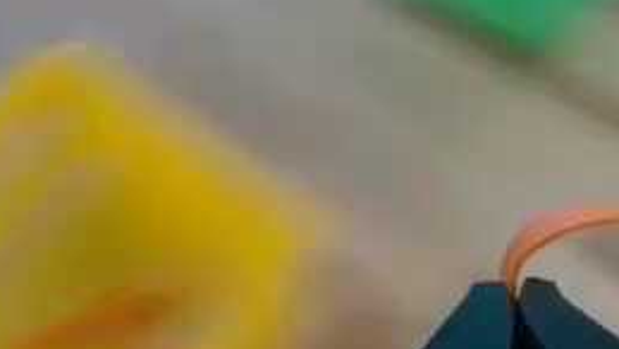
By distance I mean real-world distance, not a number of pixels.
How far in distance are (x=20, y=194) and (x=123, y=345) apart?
5.8 cm

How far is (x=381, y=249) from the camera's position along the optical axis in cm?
25.6

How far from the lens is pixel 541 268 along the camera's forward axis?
0.785ft

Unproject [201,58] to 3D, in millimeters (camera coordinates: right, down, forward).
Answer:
(-40, -45, 312)

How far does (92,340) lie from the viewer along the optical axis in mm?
262

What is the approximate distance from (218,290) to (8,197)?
0.236ft

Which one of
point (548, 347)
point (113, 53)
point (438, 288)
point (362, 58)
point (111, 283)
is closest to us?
point (548, 347)

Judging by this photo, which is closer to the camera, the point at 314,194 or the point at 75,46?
the point at 314,194

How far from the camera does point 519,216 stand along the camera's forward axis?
0.818ft

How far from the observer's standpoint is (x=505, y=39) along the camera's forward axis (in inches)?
10.97

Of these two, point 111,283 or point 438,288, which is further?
point 111,283

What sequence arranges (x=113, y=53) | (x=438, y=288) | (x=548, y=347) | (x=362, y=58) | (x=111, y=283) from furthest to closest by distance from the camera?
(x=113, y=53) → (x=362, y=58) → (x=111, y=283) → (x=438, y=288) → (x=548, y=347)

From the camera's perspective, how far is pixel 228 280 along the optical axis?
0.854 ft

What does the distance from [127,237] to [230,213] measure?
0.202ft

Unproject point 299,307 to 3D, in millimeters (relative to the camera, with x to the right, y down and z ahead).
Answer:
(-2, 42, 251)

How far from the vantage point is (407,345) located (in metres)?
0.239

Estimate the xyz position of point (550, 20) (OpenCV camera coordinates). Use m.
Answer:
(0.079, -0.051, 0.245)

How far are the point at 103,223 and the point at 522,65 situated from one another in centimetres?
15.7

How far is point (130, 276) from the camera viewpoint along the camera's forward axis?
0.886 feet

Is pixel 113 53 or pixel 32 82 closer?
pixel 32 82

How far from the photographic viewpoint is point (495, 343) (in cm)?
8.0

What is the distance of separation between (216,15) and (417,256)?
0.439ft

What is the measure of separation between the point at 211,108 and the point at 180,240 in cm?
5.5
